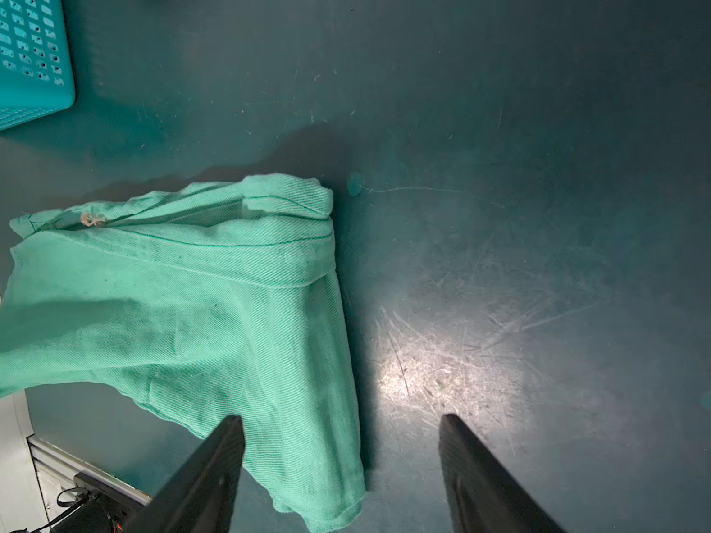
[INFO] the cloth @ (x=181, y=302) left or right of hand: Left.
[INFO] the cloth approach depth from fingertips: 6.5 inches.
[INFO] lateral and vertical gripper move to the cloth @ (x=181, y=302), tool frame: Left: 5.2 inches / down: 2.4 inches.
